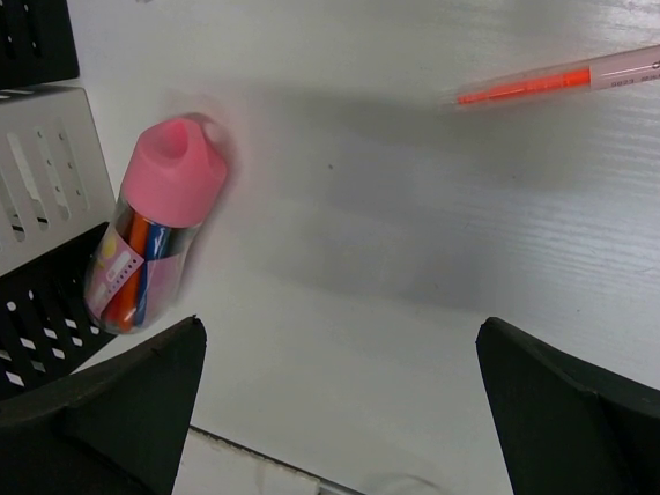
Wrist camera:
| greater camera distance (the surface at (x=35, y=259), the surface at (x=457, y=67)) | The surface at (x=35, y=259) |
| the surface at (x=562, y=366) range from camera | 3.8 inches |
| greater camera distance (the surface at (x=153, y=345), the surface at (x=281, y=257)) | The surface at (x=281, y=257) |
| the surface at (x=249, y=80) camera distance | 8.2 inches |
